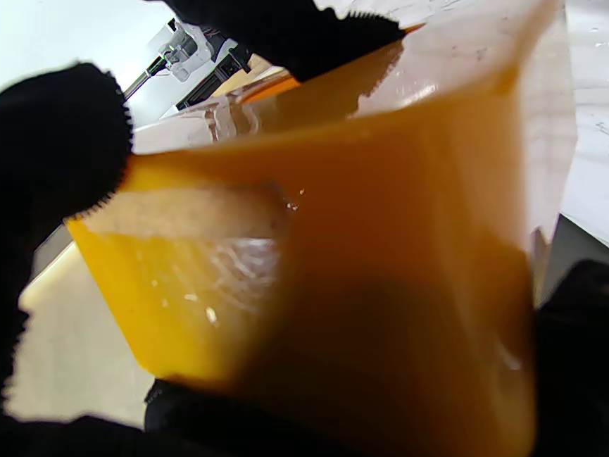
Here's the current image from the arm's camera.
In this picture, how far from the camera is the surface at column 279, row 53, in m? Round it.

Somewhere near 0.11m.

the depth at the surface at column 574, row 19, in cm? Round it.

Close to 28cm.

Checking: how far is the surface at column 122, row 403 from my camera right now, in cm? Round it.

73cm or so.

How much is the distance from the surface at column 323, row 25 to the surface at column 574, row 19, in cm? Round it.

approx 27cm

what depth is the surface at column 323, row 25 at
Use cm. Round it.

10cm from the camera.

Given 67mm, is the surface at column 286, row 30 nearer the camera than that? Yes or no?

No

